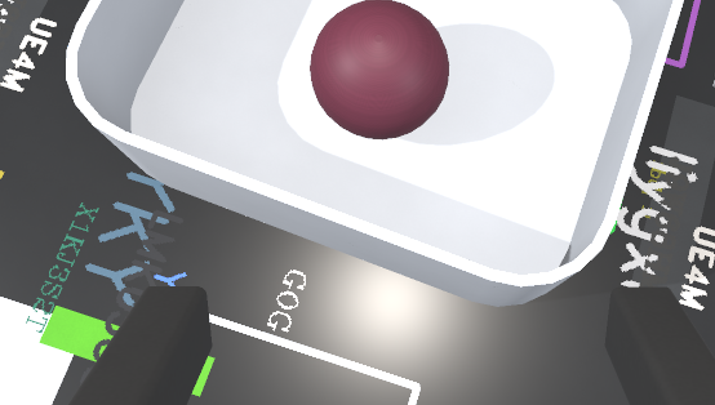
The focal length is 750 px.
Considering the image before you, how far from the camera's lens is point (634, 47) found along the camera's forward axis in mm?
358

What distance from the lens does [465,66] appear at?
0.366 meters

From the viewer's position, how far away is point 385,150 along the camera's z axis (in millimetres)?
357

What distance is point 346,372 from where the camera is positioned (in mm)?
336

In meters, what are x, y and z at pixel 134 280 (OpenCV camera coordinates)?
(-0.099, 0.035, 0.351)

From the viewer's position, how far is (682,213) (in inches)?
13.61

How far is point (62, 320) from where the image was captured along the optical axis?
0.348 metres

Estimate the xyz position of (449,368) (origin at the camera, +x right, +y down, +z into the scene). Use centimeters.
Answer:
(4.1, 7.4, 33.4)

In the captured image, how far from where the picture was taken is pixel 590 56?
1.196ft

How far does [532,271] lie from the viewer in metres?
0.339

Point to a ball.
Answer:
[380, 69]

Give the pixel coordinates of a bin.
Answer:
(507,12)
